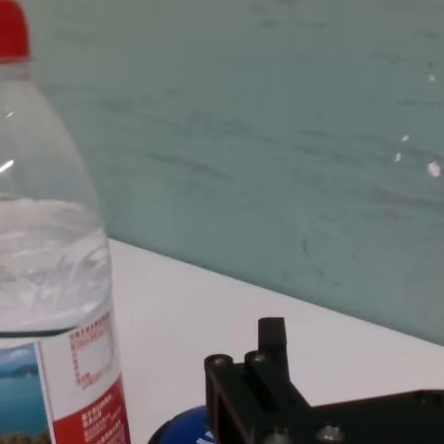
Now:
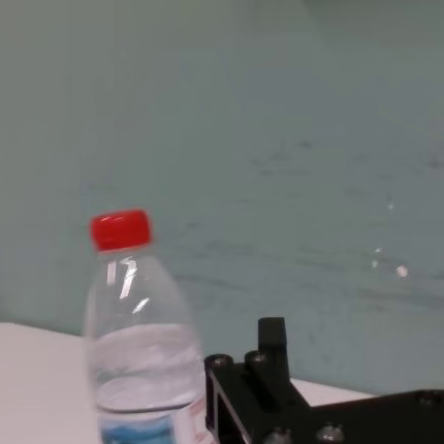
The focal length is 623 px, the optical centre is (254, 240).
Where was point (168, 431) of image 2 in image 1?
[31, 367]
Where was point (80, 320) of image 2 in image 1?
hidden
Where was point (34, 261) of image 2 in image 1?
hidden
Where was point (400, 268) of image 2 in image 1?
[431, 166]
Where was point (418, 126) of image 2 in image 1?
out of view
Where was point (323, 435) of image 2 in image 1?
on the gripper
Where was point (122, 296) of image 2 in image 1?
out of view
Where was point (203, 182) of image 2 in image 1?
[191, 35]
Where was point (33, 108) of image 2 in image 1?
out of view
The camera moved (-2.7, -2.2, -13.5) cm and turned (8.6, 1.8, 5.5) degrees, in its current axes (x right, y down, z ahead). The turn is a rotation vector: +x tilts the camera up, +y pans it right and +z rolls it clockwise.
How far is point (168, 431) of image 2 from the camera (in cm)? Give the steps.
In image 1: (31, 367)
Lens distortion: small
Without the rotation = (31, 367) rotated by (-8.6, -1.8, -5.5) degrees = (16, 494)
Shift in x = 16 − 168 = -152 px
Pixels from centre = 16 − 254 = -238 px
Depth = (focal length × move right − pixels from centre × move ahead) ÷ shift = (623 × (-2.7) − (-238) × (-13.5)) ÷ (-152) = (-1682.1 − 3213) ÷ (-152) = -4895.1 ÷ (-152) = 32.2 cm
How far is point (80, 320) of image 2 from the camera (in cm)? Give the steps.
In image 1: hidden, so can't triangulate
Depth ≈ 89.9 cm
